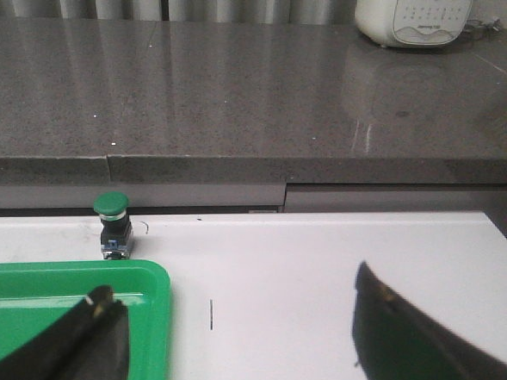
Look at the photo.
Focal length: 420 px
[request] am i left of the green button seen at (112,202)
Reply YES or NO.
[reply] NO.
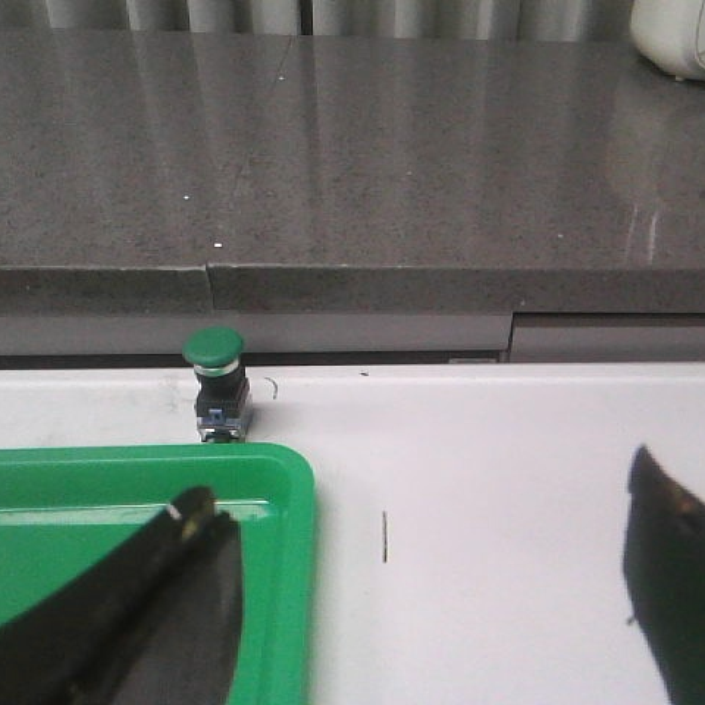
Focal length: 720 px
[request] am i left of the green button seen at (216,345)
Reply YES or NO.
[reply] NO.
